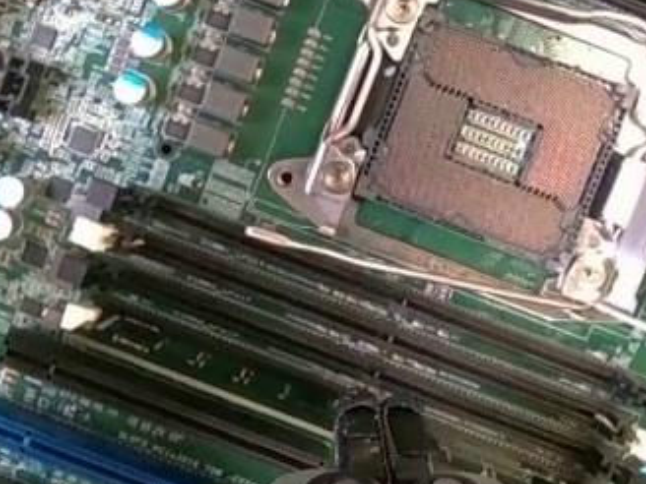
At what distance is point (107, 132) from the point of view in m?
0.203

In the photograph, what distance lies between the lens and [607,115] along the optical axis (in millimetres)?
198

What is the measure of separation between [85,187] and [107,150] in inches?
0.45

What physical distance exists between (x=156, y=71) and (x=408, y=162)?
7.0 cm

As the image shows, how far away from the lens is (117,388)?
0.200 m

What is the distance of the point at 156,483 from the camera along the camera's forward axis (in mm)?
202

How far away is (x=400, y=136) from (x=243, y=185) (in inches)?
1.69

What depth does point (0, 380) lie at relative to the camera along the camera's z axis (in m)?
0.210

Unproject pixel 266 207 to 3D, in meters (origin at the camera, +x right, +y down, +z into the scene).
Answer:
(-0.015, -0.009, 0.204)

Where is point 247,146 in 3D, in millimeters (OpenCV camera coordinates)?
(-20, -25, 202)

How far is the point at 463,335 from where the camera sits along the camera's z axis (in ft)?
0.669

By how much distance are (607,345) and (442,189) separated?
6.1cm

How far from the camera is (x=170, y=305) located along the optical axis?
201 mm

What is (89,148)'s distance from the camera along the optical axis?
203 millimetres

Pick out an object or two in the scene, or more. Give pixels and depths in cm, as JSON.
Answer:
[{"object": "empty processor socket", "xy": [493, 140], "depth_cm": 20.1}]
